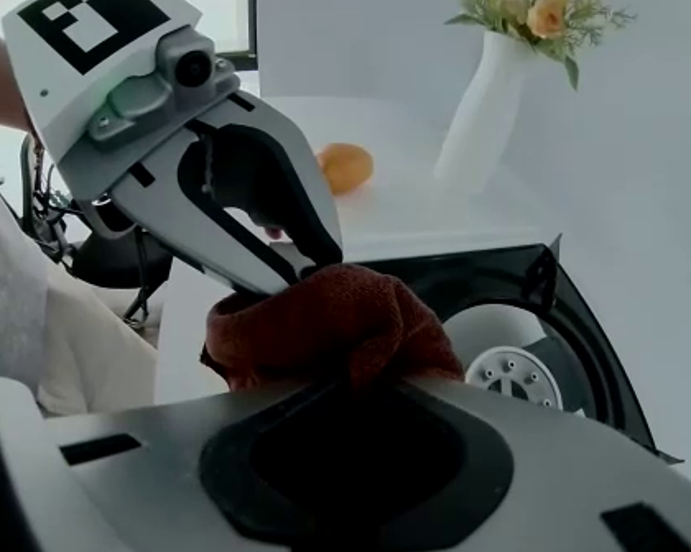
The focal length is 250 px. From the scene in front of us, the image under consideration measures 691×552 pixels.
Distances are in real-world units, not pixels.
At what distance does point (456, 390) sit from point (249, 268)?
97 millimetres

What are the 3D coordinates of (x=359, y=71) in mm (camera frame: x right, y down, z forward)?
(48, -864, 842)

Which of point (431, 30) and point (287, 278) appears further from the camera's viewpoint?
point (431, 30)

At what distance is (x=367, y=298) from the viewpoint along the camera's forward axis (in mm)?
109

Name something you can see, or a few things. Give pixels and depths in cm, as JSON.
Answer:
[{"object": "red cloth", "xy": [329, 319], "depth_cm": 10.8}]

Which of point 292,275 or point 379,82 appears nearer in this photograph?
point 292,275

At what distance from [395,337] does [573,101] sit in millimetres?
995

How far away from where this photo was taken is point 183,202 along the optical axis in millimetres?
96

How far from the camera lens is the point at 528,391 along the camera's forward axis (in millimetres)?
123

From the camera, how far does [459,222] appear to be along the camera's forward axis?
316 mm

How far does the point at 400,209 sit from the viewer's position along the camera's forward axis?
0.32 metres

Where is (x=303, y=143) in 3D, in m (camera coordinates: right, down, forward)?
(-0.025, -0.076, 0.131)

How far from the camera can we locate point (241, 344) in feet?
0.38

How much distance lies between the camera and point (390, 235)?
0.960 feet

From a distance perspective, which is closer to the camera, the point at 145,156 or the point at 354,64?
the point at 145,156

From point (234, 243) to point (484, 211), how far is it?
361mm

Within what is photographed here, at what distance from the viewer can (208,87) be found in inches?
3.75

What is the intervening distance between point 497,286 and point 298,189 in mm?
146
